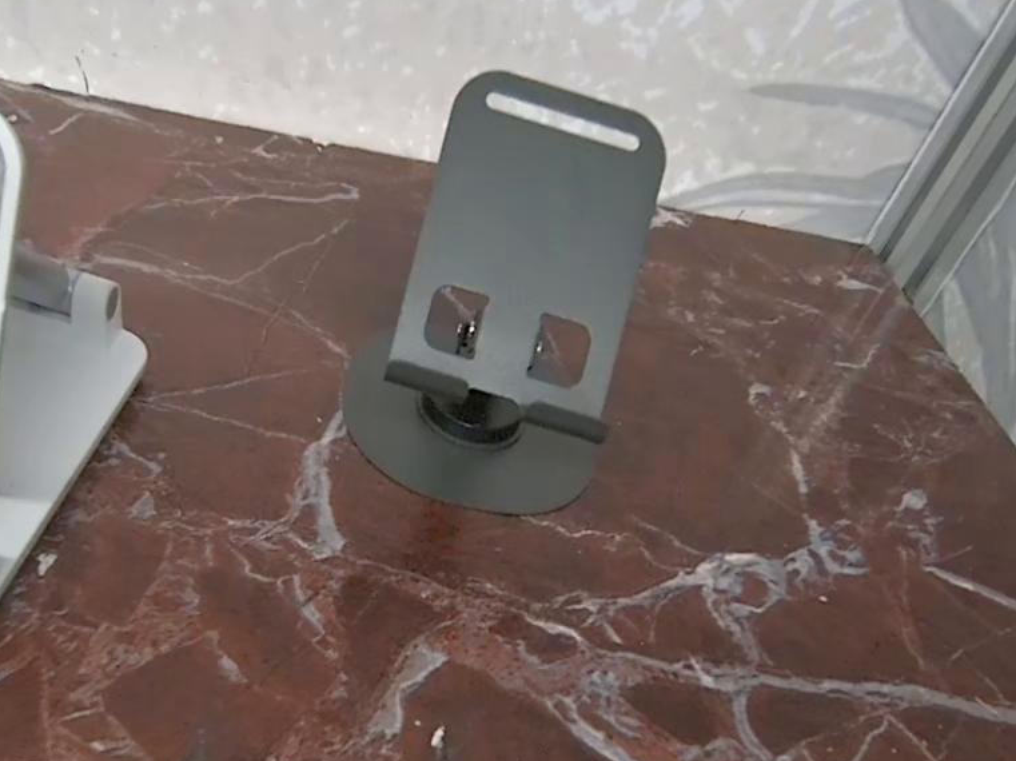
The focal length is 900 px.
> How wide does the hand have to open to take the grey stand at (514, 183)?
1) 5.7 cm
2) 3.7 cm
3) 2.4 cm
4) 1.6 cm
1
> Report the depth value at the grey stand at (514, 183).
1) 11.6 cm
2) 23.6 cm
3) 48.0 cm
2
